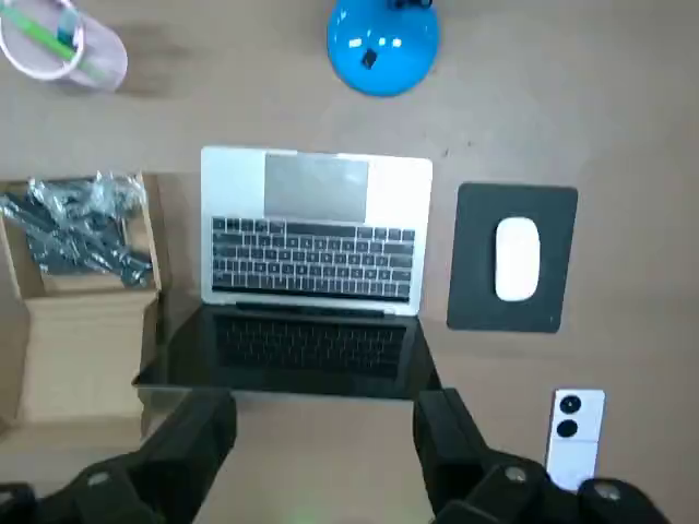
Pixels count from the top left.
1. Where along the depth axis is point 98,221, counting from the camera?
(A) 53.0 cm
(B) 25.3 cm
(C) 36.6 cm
(A) 53.0 cm
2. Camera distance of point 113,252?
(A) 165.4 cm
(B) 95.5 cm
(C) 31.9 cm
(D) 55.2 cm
(D) 55.2 cm
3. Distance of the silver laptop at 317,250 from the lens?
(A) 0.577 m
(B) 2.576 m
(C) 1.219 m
(A) 0.577 m
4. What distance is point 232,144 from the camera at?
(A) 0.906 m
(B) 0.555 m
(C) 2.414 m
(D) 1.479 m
(B) 0.555 m
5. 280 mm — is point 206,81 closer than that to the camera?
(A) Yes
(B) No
(B) No
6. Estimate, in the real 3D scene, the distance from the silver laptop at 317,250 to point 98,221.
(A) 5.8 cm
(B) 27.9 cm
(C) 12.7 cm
(B) 27.9 cm
